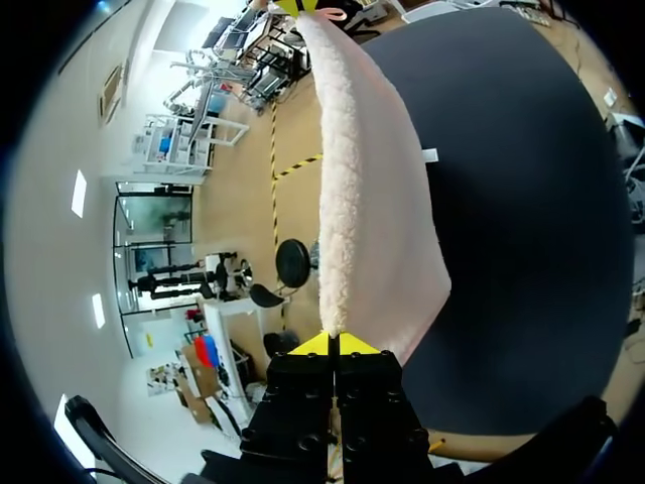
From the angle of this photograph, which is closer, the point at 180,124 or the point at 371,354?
the point at 371,354

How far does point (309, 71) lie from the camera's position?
1585mm

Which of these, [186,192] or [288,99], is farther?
[186,192]

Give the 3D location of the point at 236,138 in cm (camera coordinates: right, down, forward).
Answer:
(-130.6, -153.3, 244.6)

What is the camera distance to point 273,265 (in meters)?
2.028

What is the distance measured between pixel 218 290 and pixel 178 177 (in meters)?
2.426

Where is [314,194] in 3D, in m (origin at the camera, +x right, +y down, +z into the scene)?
(-0.127, -0.437, 1.633)

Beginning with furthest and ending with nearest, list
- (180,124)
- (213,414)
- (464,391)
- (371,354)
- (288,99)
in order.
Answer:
(180,124) → (288,99) → (213,414) → (464,391) → (371,354)

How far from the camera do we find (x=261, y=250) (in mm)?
2161

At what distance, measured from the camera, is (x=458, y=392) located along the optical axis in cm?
34.6

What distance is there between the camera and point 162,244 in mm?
3512

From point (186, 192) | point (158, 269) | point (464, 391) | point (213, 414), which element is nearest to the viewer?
point (464, 391)

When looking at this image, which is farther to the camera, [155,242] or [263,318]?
[155,242]

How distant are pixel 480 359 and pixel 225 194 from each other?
3239 mm

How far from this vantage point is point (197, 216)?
384.0 centimetres

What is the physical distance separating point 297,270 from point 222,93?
3.285 m

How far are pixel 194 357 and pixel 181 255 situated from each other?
2793 millimetres

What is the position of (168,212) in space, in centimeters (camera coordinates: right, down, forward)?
(-363.0, -84.4, 371.5)

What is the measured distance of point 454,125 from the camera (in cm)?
33.9

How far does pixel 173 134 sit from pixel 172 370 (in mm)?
4229

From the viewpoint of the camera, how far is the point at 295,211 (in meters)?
1.780

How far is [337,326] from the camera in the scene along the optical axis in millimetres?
110

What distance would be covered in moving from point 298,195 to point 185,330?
4.433m
